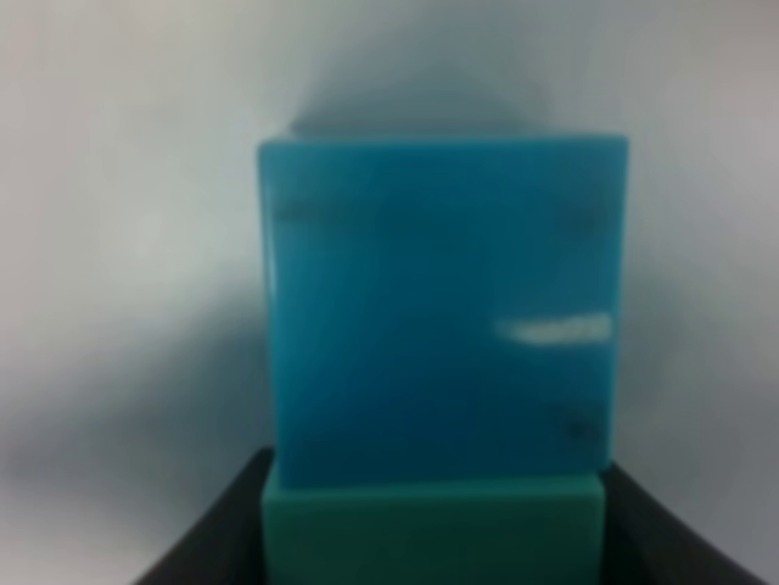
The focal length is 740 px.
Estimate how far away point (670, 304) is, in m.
0.12
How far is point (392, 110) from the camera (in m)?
0.12
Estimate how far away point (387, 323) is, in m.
0.09
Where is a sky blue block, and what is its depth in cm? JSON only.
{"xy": [438, 311], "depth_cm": 8.6}
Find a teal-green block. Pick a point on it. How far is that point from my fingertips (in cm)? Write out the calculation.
Where the fingertips would meet: at (407, 478), depth ≈ 12.0 cm
Teal-green block: at (432, 530), depth ≈ 9.0 cm
Ahead = object depth - fingertip depth = 9.0 - 12.0 = -3.0 cm
Right of the fingertips ≈ 0.2 cm
Down from the fingertips ≈ -0.1 cm
Total distance = √(ahead² + right² + down²) = √((-3.0)² + 0.2² + (-0.1)²) = 3.0 cm
